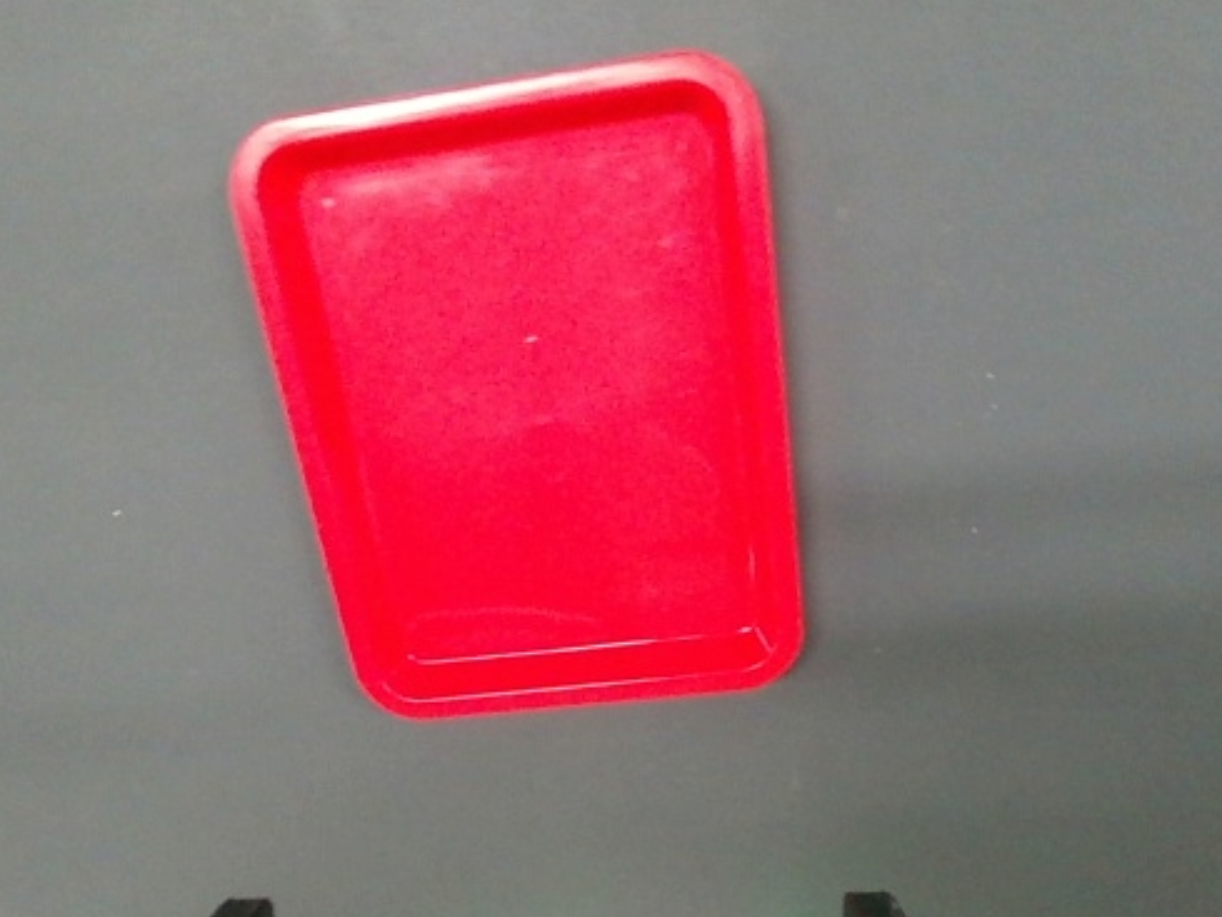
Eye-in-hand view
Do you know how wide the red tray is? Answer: 26.7 centimeters
